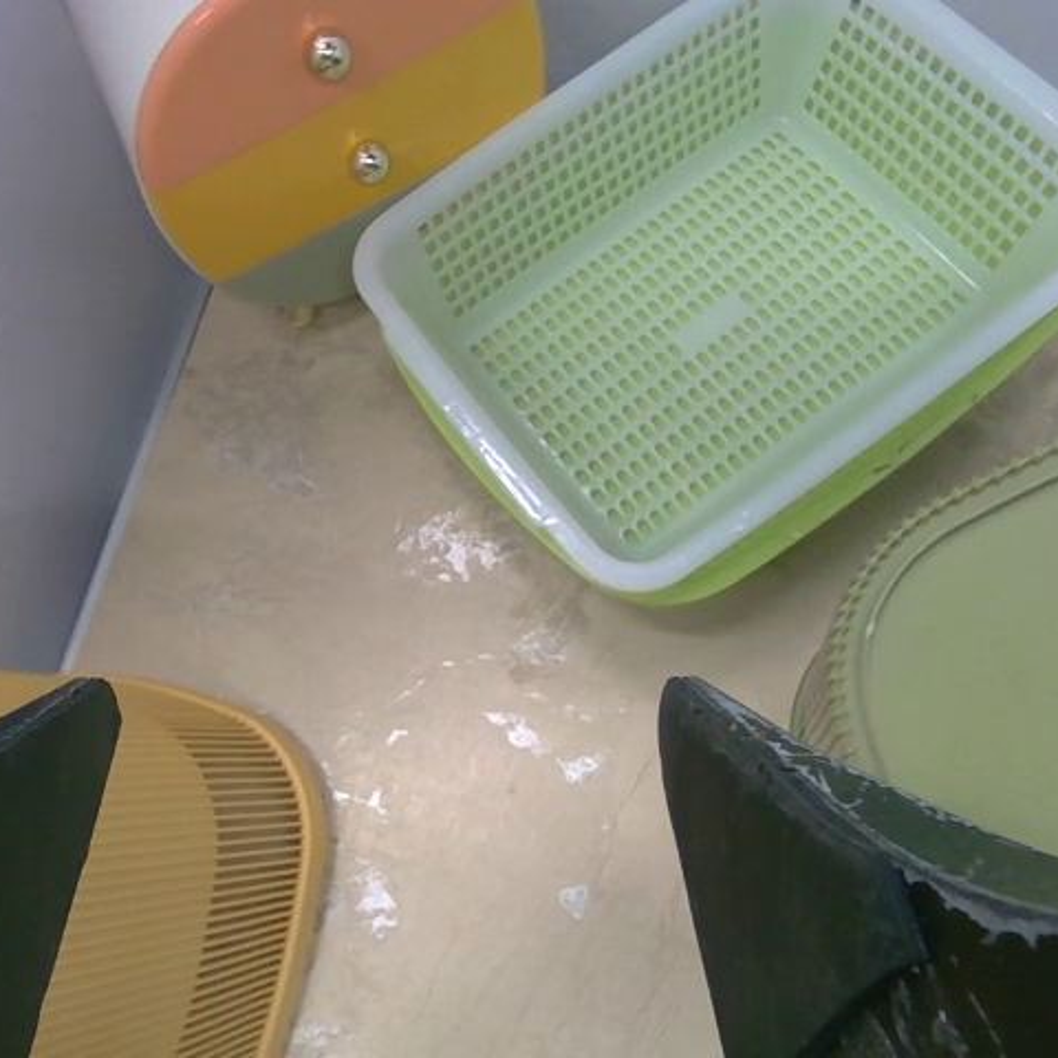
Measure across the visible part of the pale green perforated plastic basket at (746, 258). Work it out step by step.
Actual size ≈ 36.0 cm
Edges: (469, 461), (1022, 67)
Size in the image = √((1022 - 469)² + (461 - 67)²) = 679 px
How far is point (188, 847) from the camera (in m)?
0.417
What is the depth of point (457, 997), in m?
0.505
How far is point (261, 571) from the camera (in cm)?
59.8
